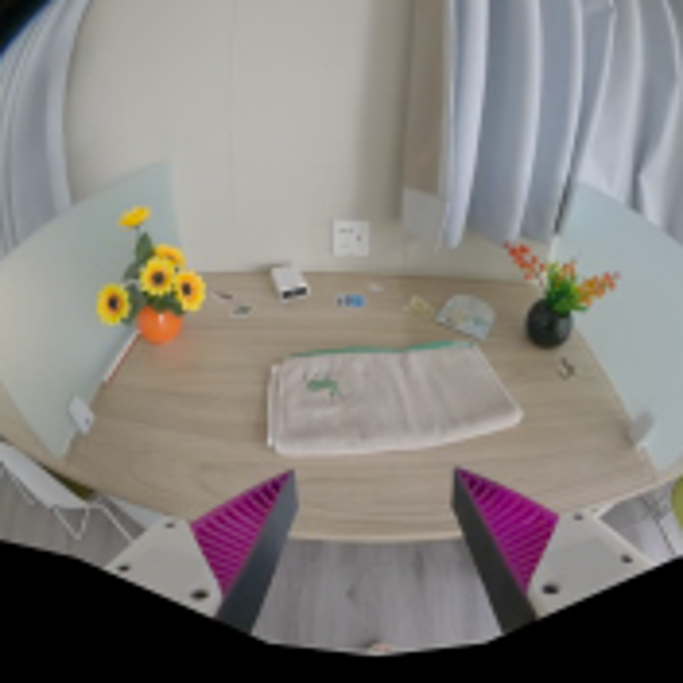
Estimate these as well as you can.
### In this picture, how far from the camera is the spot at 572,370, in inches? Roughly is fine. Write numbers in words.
Twenty-two inches.

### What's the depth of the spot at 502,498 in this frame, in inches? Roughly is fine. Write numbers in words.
Four inches.

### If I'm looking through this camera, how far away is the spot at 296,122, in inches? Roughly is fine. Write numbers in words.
Twenty-four inches.

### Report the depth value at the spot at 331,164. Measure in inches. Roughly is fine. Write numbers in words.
Twenty-six inches.

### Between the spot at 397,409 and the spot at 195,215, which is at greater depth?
The spot at 195,215.

